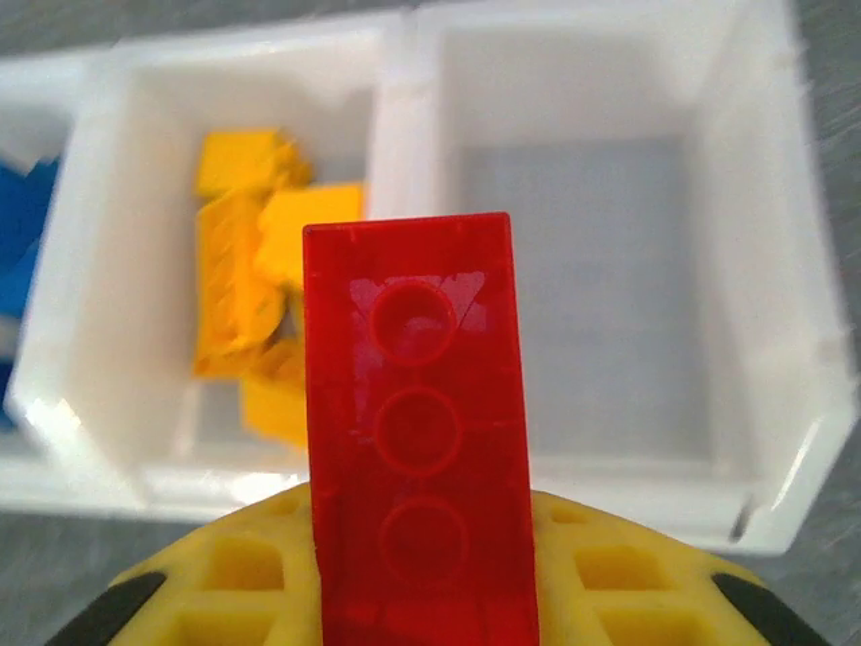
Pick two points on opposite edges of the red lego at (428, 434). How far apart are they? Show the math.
Actual span: about 3.0 cm
Edges: (310, 443), (523, 428)
Apparent span = sqrt((523 - 310)^2 + (443 - 428)^2) = 214 px
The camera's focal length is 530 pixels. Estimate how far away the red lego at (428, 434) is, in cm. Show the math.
Distance = focal length * actual span / apparent span = 530 * 3.0 / 214 = 7.4 cm
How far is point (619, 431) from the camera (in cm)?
21.0
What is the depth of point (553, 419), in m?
0.215
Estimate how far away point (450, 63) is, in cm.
18.9
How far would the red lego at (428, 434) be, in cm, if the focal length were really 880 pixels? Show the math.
Distance = focal length * actual span / apparent span = 880 * 3.0 / 214 = 12.3 cm
